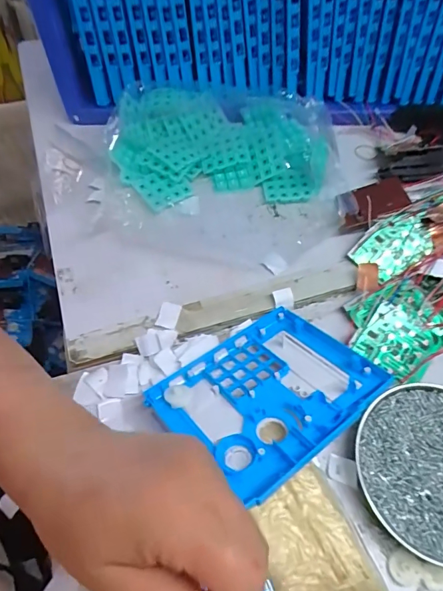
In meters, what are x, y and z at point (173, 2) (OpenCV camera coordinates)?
(-0.054, -0.329, 0.456)

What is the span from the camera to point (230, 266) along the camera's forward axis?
1.431ft

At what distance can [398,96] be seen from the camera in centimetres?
54.7

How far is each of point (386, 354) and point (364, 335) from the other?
2.7cm

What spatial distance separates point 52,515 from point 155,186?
14.70 inches

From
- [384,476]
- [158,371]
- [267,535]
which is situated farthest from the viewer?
[158,371]

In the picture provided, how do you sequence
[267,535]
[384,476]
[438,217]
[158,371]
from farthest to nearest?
[438,217] > [158,371] > [384,476] > [267,535]

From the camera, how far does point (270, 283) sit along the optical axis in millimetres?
424

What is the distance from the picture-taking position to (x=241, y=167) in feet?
1.624

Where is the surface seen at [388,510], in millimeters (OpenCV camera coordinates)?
(129, 166, 312)

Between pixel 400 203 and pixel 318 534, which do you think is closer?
pixel 318 534

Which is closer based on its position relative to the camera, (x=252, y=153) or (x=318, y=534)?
(x=318, y=534)

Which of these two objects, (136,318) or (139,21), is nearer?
(136,318)

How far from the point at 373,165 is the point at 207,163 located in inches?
8.73

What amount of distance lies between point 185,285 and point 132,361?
3.74 inches

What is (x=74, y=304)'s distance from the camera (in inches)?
15.96

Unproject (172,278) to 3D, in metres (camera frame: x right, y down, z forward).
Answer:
(-0.052, -0.018, 0.427)

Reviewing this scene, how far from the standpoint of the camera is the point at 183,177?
48.3 centimetres

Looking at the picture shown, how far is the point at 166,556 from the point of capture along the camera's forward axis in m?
0.160

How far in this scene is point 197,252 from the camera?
1.457ft

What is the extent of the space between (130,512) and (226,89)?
48.2 centimetres

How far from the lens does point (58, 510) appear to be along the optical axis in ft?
0.587

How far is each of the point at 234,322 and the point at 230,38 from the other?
348 mm
